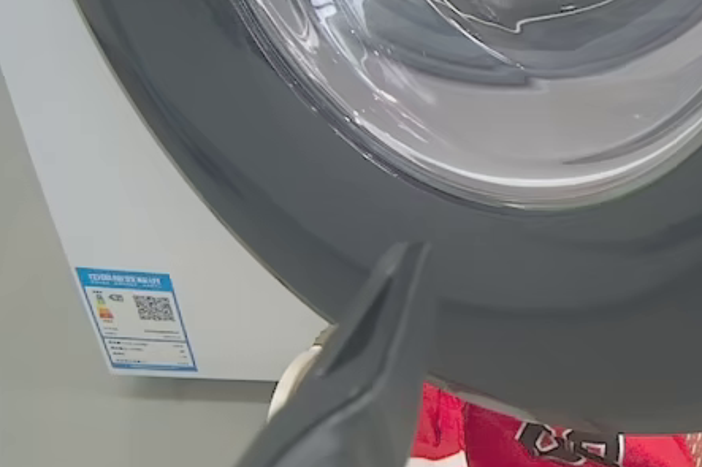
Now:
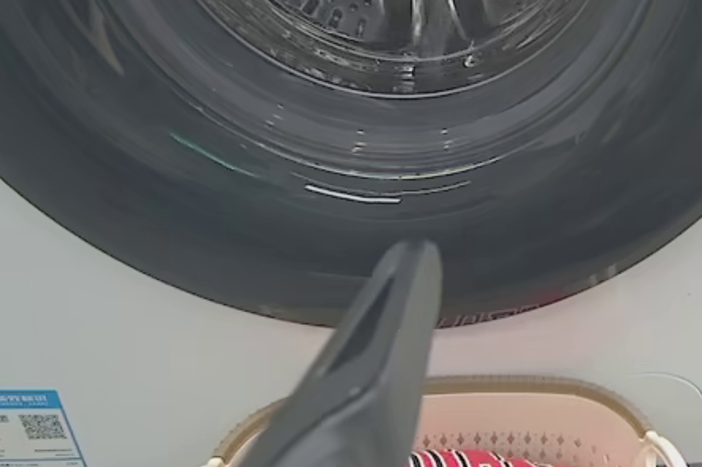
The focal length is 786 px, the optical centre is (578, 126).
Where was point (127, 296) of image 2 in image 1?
hidden
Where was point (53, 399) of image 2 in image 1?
[165, 283]
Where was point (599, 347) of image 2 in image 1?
hidden
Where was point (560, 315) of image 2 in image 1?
hidden
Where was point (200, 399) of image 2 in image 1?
hidden
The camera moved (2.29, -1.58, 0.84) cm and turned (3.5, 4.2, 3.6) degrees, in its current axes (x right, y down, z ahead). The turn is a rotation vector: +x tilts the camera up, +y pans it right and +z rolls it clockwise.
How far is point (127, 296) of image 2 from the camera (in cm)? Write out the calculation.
In image 1: hidden, so can't triangulate
Estimated depth: about 46.4 cm
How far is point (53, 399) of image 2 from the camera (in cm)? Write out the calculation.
In image 1: (165, 283)
Lens distortion: too large to triangulate
Estimated depth: about 49.4 cm
